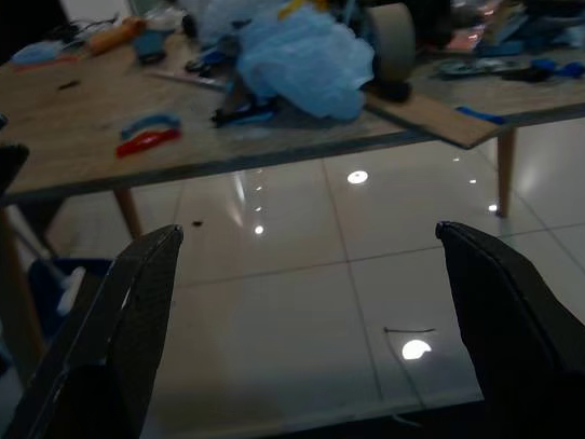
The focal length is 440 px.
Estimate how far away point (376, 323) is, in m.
1.01
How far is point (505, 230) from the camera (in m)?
1.18
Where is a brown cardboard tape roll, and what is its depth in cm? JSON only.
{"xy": [391, 26], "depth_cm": 39.5}
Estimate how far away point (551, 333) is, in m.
0.07
